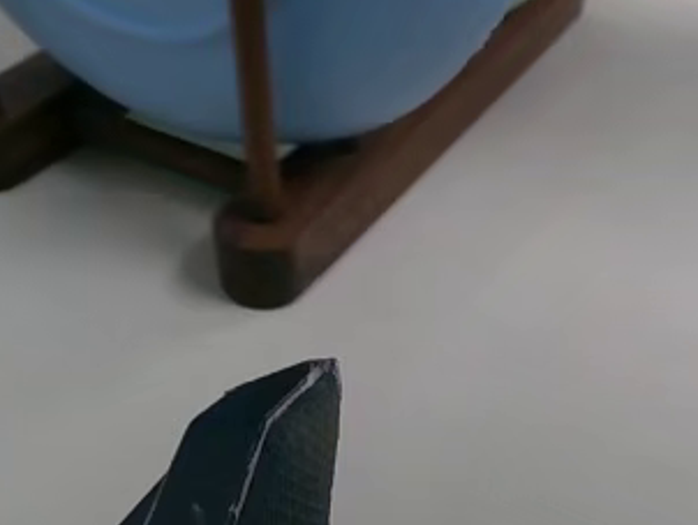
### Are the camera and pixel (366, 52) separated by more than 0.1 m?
Yes.

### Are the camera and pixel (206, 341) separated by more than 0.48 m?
No.

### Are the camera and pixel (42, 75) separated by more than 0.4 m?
No.

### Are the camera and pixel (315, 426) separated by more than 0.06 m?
Yes.

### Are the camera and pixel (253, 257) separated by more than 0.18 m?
Yes.

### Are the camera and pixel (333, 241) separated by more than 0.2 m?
Yes.

